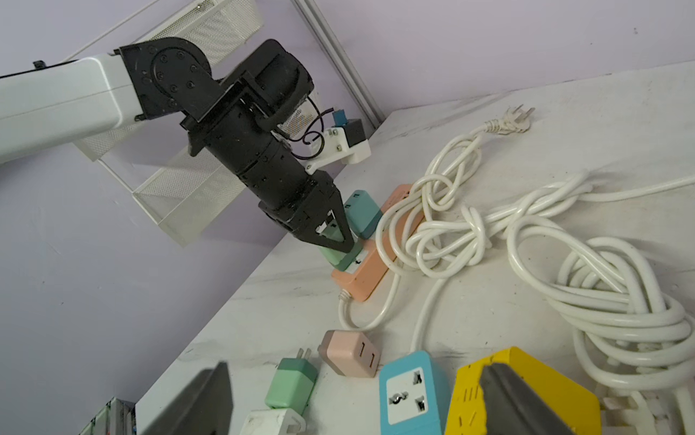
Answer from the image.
**Question:** I'd like the distance from the camera to point (83, 231). Give it in millimetres. Leave out the unit.
**Answer:** 608

**Question:** Can you tell how far point (356, 391) is from the camera? Give it in millimetres. Leave out the unit.
**Answer:** 371

**Question:** What's the camera depth reading for point (332, 371)? Give it in millimetres. Leave out the unit.
**Answer:** 406

**Question:** In terms of depth, which comes first from the camera: point (246, 259) or point (12, 90)?
**Answer:** point (12, 90)

**Question:** From this vantage point, how far off is point (176, 391)? Give it in millimetres. Leave out the unit.
**Answer:** 570

**Question:** Give me the range from the camera to point (41, 231). Give it in millimetres. Leave out the unit.
**Answer:** 579

